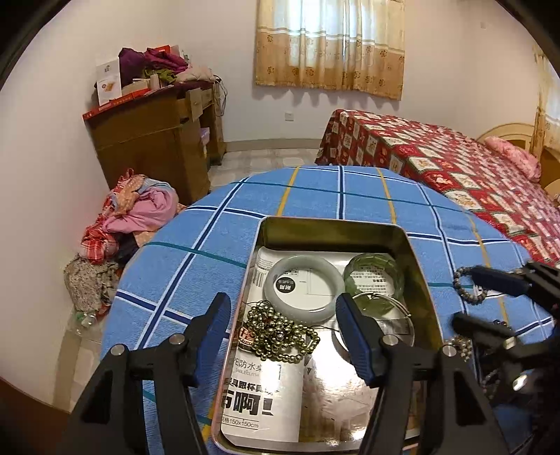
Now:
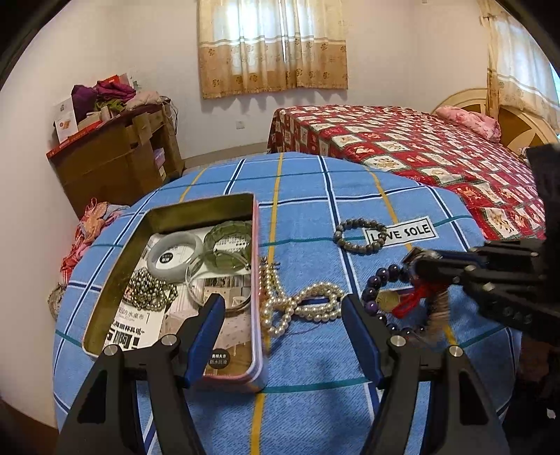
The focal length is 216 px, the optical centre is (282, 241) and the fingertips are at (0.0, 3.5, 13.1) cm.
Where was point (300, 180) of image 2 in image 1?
[412, 210]
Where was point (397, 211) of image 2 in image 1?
[492, 263]
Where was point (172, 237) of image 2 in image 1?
[296, 259]
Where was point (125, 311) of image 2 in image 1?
[243, 363]
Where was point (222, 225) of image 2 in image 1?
[363, 256]
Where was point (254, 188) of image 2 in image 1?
[370, 210]
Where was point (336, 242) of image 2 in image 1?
[456, 290]
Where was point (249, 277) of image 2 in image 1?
[397, 324]
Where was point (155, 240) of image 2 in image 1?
[268, 259]
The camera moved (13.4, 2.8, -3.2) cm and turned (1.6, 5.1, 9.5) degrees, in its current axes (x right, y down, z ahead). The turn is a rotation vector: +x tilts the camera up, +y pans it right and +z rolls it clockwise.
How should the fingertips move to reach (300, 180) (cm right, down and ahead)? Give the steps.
Match in image 1: (412, 210)
Lens distortion: too large to triangulate
Estimated depth ≈ 33.6 cm
Right of the camera ≈ 3.0 cm
Down from the camera ≈ -9.8 cm
Offset = (right, down, depth) - fingertips = (3.0, -9.8, 33.6) - (0.0, 3.5, 13.1) = (3.0, -13.3, 20.5) cm
Between the fingers? no
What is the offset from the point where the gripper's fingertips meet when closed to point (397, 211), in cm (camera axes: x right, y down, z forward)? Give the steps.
Match in image 1: (492, 263)
Lens distortion: too large to triangulate
Estimated depth ≈ 25.7 cm
Right of the camera ≈ 15.4 cm
Down from the camera ≈ -4.0 cm
Offset = (right, down, depth) - fingertips = (15.4, -4.0, 25.7) - (0.0, 3.5, 13.1) = (15.4, -7.5, 12.6) cm
Between the fingers? no
